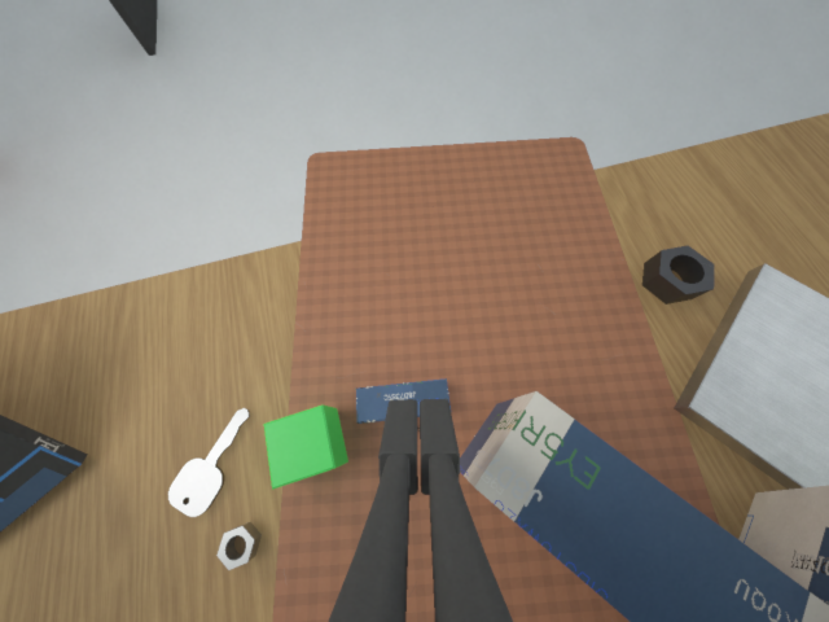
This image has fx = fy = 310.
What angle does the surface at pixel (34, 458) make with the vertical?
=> 44 deg.
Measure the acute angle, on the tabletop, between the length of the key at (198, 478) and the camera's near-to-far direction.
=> 28 deg.
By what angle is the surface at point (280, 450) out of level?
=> 0 deg.
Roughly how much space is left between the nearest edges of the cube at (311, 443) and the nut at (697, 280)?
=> 0.22 m.
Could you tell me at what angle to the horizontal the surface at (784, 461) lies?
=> 1 deg.
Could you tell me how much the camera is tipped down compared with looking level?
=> 69 deg.
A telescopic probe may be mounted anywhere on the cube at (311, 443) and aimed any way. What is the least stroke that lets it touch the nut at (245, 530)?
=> 0.03 m.
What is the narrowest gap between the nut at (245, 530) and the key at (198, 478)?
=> 0.02 m.
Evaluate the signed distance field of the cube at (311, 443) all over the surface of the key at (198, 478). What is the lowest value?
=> 0.02 m.
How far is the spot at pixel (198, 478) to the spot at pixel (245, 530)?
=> 0.04 m.
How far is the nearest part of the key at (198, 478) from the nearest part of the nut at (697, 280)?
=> 0.27 m.
